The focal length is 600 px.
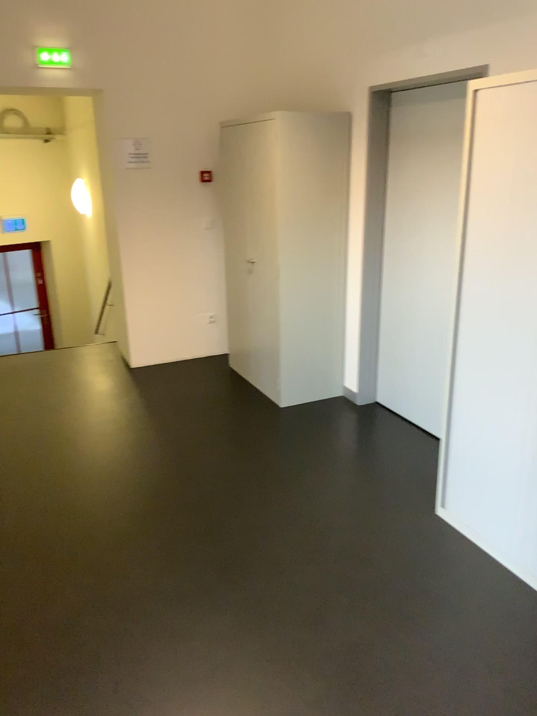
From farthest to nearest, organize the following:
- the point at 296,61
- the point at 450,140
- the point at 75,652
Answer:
the point at 296,61 > the point at 450,140 > the point at 75,652

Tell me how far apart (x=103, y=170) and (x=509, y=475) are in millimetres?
3639

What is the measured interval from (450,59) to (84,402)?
311cm

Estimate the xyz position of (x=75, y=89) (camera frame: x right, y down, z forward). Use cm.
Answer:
(-135, -183, 418)

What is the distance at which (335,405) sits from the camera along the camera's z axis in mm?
4102

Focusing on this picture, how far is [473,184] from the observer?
232 cm

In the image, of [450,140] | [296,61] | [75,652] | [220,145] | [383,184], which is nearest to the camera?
[75,652]

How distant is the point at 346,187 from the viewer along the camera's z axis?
3836 mm

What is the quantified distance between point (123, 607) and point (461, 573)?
135 cm

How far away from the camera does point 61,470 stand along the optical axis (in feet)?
10.7

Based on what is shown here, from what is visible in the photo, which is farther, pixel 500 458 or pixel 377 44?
pixel 377 44

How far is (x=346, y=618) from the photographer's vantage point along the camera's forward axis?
2.19 meters

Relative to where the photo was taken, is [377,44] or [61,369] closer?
[377,44]

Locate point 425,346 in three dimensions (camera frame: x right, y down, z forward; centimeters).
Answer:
(95, -2, 359)

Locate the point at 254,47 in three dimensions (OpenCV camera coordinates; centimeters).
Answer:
(-10, -238, 467)

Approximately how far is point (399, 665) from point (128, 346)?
3466mm

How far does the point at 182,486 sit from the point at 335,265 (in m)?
1.80

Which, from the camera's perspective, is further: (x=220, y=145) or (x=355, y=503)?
(x=220, y=145)

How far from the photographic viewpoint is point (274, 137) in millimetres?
3594

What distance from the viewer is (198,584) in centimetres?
237

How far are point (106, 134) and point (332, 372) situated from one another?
245cm

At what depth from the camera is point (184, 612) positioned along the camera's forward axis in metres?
2.21

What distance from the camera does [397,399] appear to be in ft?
12.9
